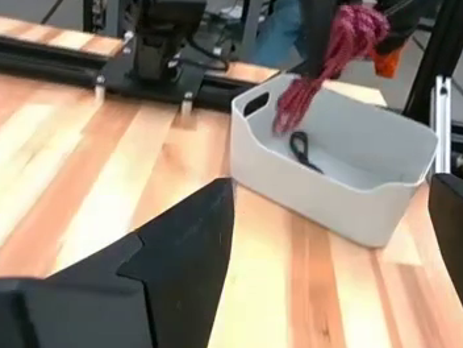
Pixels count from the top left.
does the gripper's pointing line pass within 4.3cm of the coil @ 351,33
(Y/N)
Answer:
Y
Does the white bin @ 341,189 lie on the left-hand or right-hand side of the gripper?
Answer:
right
how far forward must the claw go to be level with the white bin @ 341,189
Roughly is fine.
Answer:
23cm
So how far away from us is the coil @ 351,33 in this picture? Roughly is fine.
Answer:
24cm
